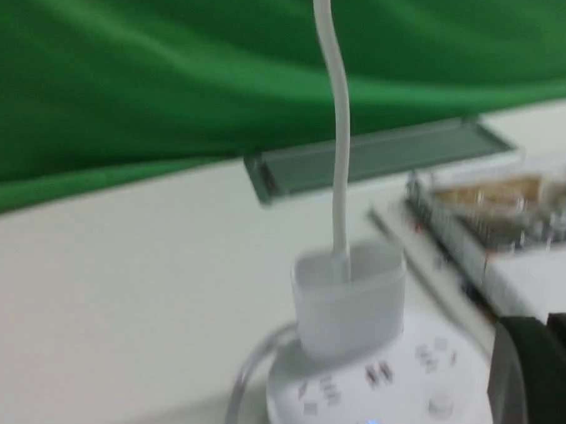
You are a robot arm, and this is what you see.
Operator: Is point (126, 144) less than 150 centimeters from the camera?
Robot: Yes.
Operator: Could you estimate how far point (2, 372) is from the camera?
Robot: 42.0 centimeters.
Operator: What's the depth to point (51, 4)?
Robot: 53.3 centimeters.
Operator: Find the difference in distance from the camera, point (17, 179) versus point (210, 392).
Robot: 25.4 centimeters.
